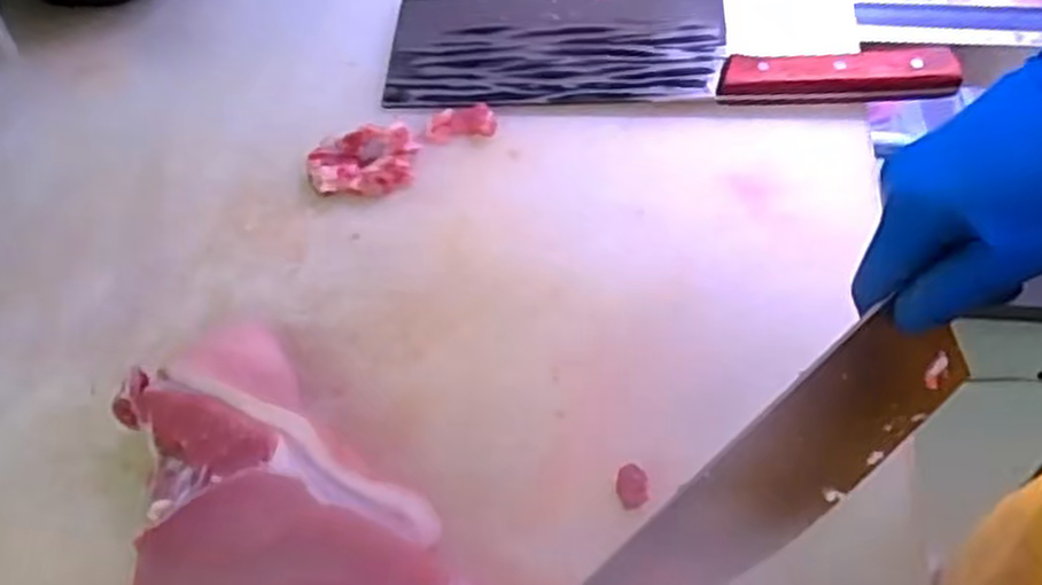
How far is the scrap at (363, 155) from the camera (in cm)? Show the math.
Endpoints: (307, 157), (417, 151)
Real size ≈ 6.2 cm
Size in the image = √((417 − 307)² + (157 − 151)²) = 110 px
Focal length ≈ 870 px
Depth = focal length × real size ÷ size in the image = 870 × 6.2 ÷ 110 = 49.0 cm
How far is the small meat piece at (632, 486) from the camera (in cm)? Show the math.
Endpoints: (631, 462), (631, 509)
Real size ≈ 2.1 cm
Size in the image = 509 − 462 = 47 px
Depth = focal length × real size ÷ size in the image = 870 × 2.1 ÷ 47 = 38.9 cm
